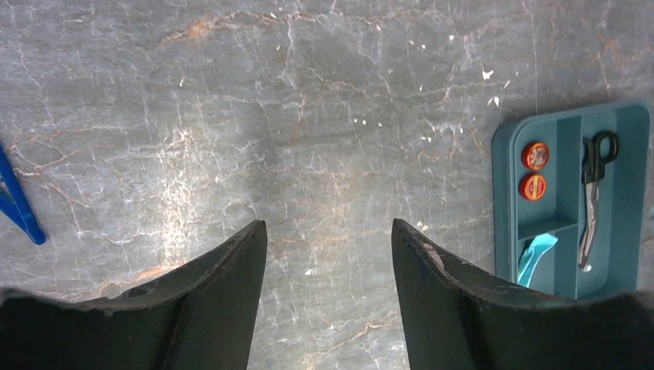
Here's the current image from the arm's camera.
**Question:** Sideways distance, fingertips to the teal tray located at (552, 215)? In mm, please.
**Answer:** Right: 223 millimetres.

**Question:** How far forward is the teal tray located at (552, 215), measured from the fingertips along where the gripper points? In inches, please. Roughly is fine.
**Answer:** Around 4 inches.

